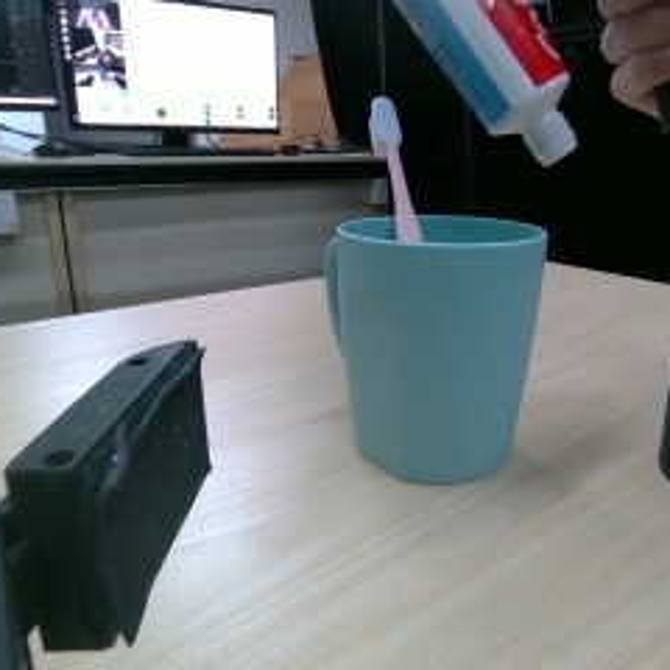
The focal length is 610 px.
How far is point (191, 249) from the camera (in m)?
1.504
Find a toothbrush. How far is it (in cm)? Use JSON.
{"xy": [383, 118], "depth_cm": 30.2}
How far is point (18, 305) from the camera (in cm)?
129.9
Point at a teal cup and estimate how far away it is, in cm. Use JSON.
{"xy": [434, 300], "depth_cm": 21.9}
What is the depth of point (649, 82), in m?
0.241
